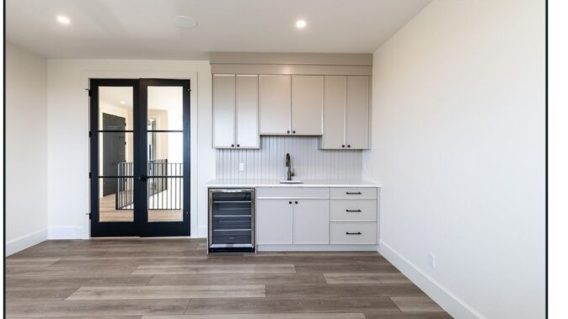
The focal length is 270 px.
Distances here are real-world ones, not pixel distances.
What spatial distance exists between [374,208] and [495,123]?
195cm

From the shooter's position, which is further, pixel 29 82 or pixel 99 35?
pixel 29 82

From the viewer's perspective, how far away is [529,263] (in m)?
1.55

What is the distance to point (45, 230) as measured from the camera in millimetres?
3773

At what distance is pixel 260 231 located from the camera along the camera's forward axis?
11.3 feet

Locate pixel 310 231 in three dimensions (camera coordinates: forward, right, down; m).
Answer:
(3.46, 0.33, 0.92)

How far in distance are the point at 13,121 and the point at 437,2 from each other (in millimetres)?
4891

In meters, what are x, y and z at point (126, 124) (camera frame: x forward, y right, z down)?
(3.85, -2.31, -0.51)

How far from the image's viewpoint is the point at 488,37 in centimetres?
179

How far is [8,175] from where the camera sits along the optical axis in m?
3.23

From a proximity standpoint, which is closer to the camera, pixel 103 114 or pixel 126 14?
pixel 126 14

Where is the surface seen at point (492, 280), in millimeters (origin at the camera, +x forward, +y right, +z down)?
(1805, 1351, 786)

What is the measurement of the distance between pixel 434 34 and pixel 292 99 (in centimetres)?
180

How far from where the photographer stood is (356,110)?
12.2 ft

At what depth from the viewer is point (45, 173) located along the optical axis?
12.4ft

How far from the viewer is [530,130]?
4.97ft

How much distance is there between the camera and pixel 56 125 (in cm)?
379

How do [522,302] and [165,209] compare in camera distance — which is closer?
[522,302]

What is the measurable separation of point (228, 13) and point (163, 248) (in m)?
2.95

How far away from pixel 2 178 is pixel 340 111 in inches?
132

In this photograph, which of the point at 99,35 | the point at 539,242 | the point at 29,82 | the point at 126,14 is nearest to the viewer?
the point at 539,242

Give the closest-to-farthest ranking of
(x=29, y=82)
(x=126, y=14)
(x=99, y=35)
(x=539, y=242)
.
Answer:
1. (x=539, y=242)
2. (x=126, y=14)
3. (x=99, y=35)
4. (x=29, y=82)

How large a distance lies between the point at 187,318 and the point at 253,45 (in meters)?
2.94
